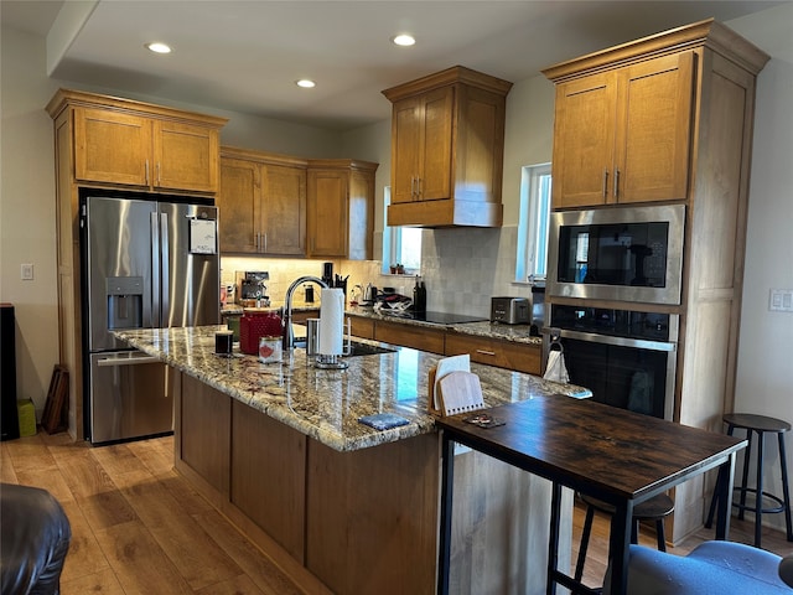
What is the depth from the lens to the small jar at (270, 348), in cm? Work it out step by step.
Edges: (270, 337), (270, 363)
Physical span parallel to the image plane ≈ 10.9 cm
Apparent span = 363 − 337 = 26 px
Focal length ≈ 550 px
Distance = focal length × physical span / apparent span = 550 × 10.9 / 26 = 230.6 cm
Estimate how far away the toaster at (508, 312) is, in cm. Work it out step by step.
Edges: (490, 310), (531, 310)
Physical span parallel to the image plane ≈ 28.5 cm
Apparent span = 531 − 490 = 41 px
Distance = focal length × physical span / apparent span = 550 × 28.5 / 41 = 382.3 cm
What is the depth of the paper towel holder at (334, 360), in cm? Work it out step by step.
Edges: (347, 319), (346, 369)
Physical span parallel to the image plane ≈ 20.7 cm
Apparent span = √((347 − 346)² + (369 − 319)²) = 50 px
Distance = focal length × physical span / apparent span = 550 × 20.7 / 50 = 227.7 cm
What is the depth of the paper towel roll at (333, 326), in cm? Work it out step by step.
Edges: (333, 287), (330, 356)
Physical span parallel to the image plane ≈ 27.1 cm
Apparent span = √((333 − 330)² + (356 − 287)²) = 69 px
Distance = focal length × physical span / apparent span = 550 × 27.1 / 69 = 216.0 cm
